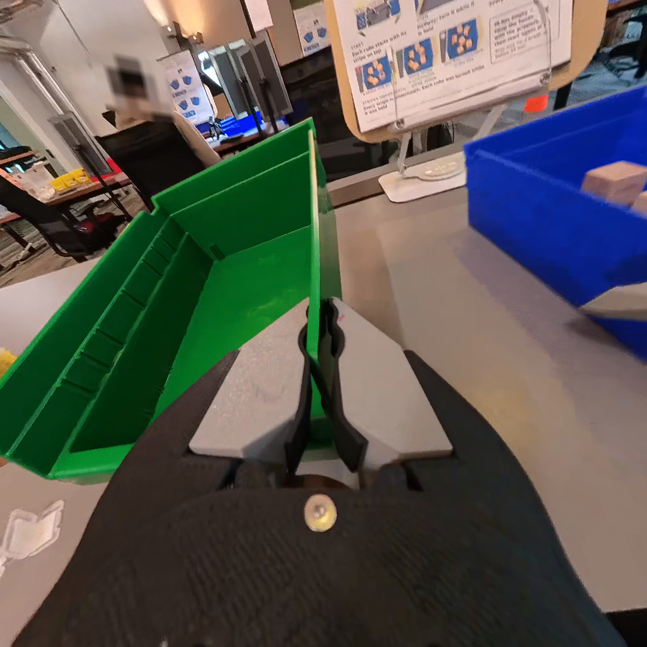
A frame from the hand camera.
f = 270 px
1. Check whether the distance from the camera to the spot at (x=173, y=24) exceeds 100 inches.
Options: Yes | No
Yes
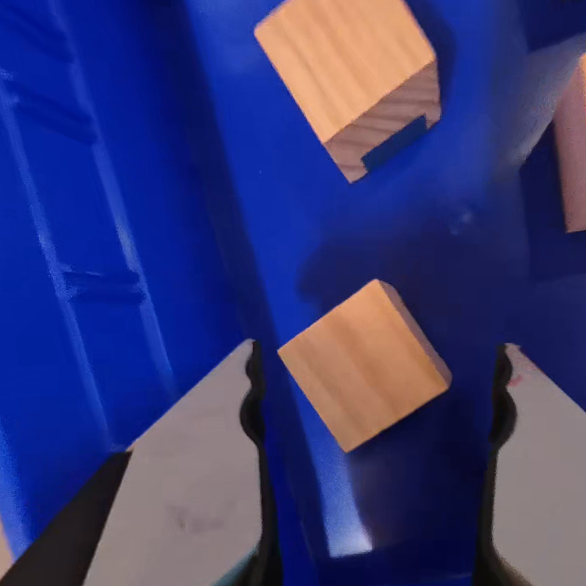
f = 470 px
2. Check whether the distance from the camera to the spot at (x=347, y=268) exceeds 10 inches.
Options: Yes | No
No
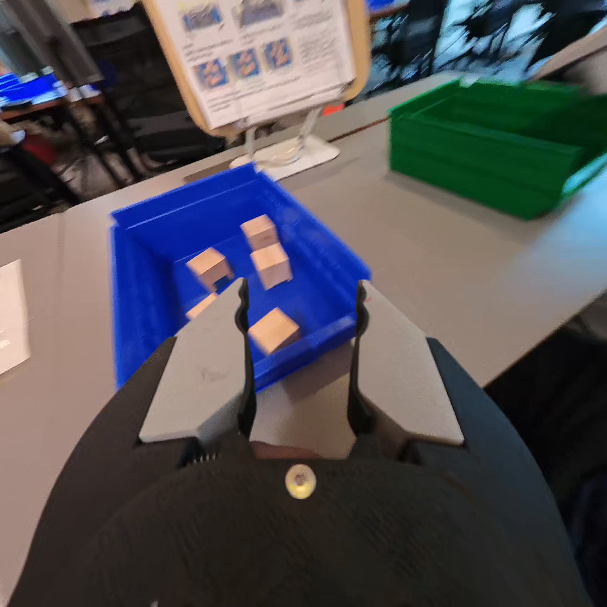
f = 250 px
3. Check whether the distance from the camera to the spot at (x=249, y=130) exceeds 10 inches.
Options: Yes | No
Yes
